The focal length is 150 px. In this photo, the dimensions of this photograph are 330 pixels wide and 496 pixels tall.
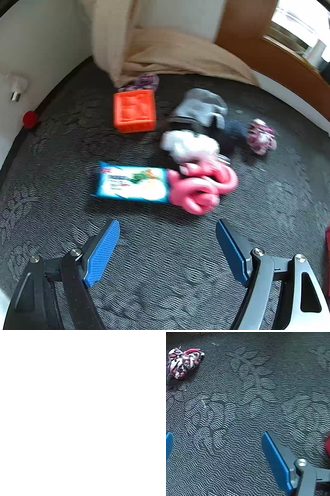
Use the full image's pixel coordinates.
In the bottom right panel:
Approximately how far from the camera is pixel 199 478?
19.4 centimetres

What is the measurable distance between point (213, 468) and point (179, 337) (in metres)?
0.336

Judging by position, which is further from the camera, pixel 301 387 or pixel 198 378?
pixel 198 378

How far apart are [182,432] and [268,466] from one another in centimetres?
14.5

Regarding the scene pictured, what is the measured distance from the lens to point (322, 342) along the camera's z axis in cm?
24.8

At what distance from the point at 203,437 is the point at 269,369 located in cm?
15.6

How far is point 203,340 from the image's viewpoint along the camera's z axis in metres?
0.300

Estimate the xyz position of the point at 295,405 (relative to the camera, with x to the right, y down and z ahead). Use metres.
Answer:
(0.072, -0.011, 0.215)

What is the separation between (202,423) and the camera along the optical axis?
0.746 feet

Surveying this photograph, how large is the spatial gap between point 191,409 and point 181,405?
0.95 inches

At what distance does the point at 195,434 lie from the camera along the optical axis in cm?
22.1

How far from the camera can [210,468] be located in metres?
0.198

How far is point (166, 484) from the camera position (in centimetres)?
19.4

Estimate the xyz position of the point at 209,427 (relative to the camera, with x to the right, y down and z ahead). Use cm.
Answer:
(-5.9, 2.2, 22.3)

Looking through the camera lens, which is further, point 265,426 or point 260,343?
point 260,343

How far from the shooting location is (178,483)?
19.3cm
